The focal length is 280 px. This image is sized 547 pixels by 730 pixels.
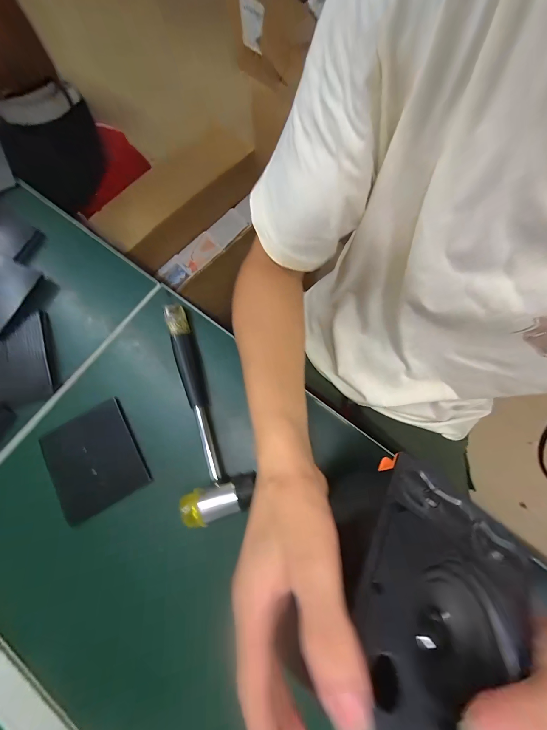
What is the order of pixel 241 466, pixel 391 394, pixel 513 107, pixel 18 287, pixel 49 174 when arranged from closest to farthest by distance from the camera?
pixel 513 107
pixel 241 466
pixel 18 287
pixel 391 394
pixel 49 174

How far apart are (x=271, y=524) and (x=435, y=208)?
26.6 cm

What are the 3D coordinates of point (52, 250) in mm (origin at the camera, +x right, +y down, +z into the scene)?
(-304, -158, 380)

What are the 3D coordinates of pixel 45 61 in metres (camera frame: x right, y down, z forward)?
(-0.464, -0.616, 0.560)

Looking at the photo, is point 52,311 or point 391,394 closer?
point 52,311

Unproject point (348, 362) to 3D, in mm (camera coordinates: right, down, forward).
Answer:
(126, -5, 467)

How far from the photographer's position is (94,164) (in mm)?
734

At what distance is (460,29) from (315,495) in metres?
0.277

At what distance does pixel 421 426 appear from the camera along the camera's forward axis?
491mm

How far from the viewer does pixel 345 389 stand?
0.486 meters

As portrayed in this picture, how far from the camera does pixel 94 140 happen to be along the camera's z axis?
2.236 ft

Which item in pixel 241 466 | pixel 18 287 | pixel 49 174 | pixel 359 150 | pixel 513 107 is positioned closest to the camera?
pixel 513 107

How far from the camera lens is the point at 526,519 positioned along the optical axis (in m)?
0.943

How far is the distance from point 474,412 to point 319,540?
0.460 metres

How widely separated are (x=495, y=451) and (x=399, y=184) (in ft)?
3.898

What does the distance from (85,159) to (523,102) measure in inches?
36.13

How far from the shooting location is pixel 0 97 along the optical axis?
0.531 meters

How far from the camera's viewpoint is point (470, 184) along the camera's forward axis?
7.86 inches

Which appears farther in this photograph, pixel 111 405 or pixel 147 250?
pixel 147 250

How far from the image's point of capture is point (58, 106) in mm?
596

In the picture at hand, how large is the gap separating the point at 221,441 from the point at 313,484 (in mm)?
165

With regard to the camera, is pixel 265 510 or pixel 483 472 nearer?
pixel 265 510

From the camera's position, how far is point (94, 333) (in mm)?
407
